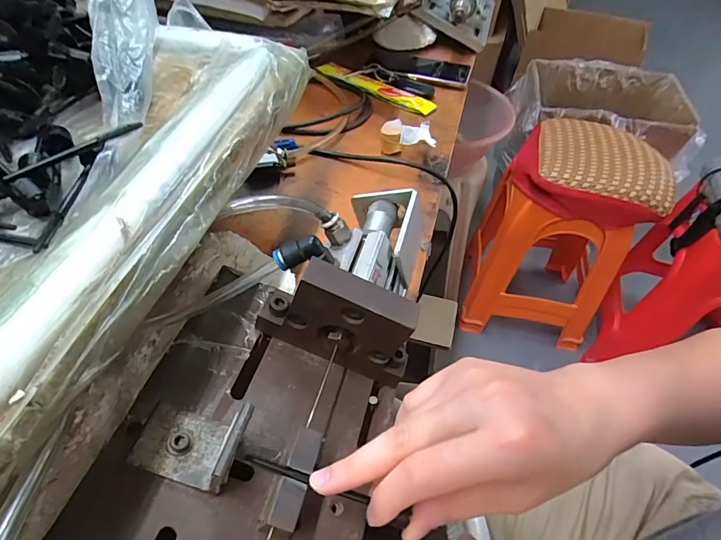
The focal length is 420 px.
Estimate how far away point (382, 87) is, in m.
0.616
